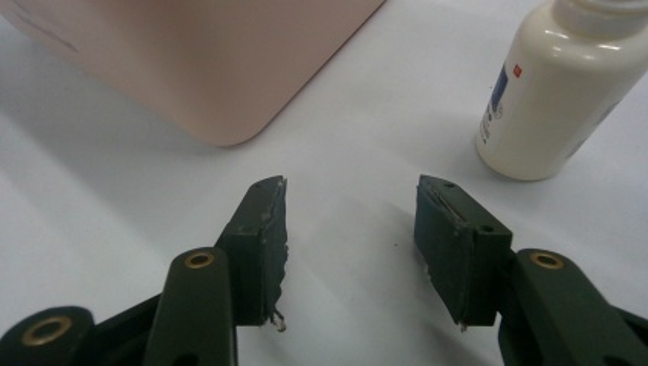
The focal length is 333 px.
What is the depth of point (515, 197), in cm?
11.6
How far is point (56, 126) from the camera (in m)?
0.17
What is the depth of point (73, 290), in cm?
12.5
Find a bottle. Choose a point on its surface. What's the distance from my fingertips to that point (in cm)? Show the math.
Where the fingertips would meet: at (349, 201), depth ≈ 11.2 cm
Bottle: at (555, 90), depth ≈ 8.5 cm
Ahead = object depth − fingertip depth = 8.5 − 11.2 = -2.7 cm
Right of the fingertips ≈ 5.1 cm
Down from the fingertips ≈ -3.0 cm
Straight-line distance = √(ahead² + right² + down²) = √((-2.7)² + 5.1² + (-3.0)²) = 6.5 cm
